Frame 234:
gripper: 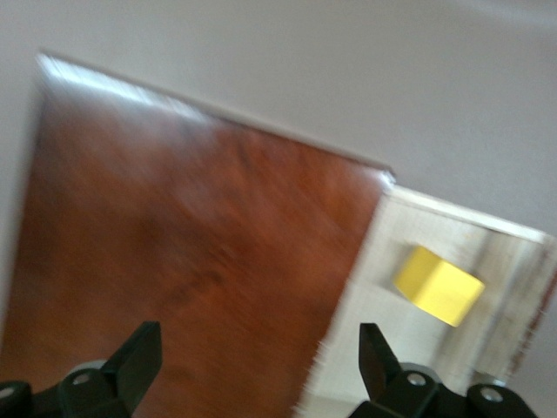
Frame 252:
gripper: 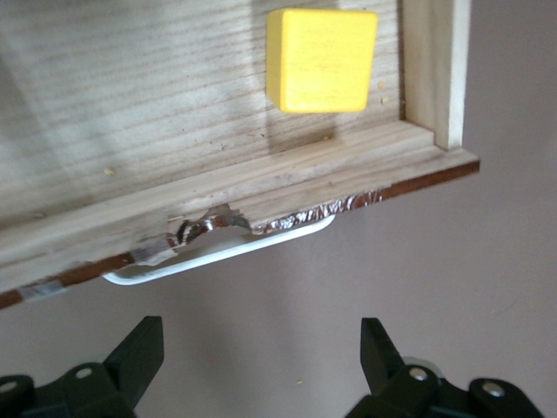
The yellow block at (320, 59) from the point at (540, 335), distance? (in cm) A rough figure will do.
Approximately 60 centimeters.
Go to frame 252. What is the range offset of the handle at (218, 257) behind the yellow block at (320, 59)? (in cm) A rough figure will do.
Approximately 7 centimeters.
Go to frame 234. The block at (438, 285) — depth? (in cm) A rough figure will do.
Approximately 31 centimeters.
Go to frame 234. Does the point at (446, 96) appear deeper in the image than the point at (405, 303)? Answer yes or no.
Yes.
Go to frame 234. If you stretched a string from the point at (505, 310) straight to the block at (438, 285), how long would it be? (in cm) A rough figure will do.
Approximately 8 centimeters.
